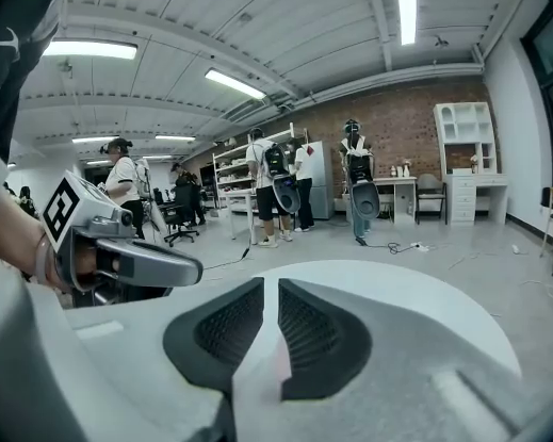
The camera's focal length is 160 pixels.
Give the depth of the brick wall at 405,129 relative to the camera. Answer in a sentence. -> Its depth is about 2.17m.
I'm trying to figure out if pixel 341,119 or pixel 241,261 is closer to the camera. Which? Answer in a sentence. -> It's pixel 241,261.
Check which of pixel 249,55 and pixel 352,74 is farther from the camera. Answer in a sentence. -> Pixel 352,74 is more distant.
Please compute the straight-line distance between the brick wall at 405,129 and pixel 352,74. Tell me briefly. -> Around 1.50m, point to point.
